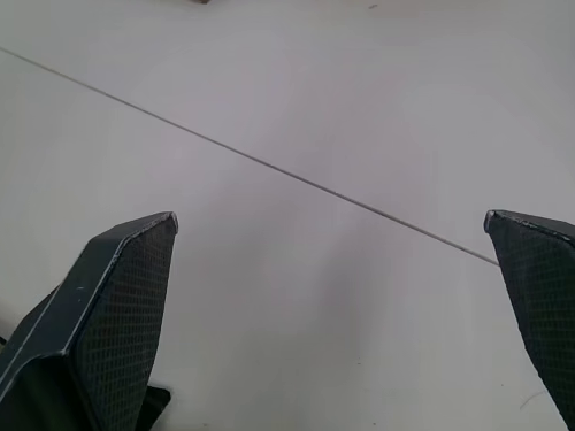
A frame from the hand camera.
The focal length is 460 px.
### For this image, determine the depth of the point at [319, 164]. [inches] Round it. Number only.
11

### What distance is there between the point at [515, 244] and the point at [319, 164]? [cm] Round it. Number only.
19

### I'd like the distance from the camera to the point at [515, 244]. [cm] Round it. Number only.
9

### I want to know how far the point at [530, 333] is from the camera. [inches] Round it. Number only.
3

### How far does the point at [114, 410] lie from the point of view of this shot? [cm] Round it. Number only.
7

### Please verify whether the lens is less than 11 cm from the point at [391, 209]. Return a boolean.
false

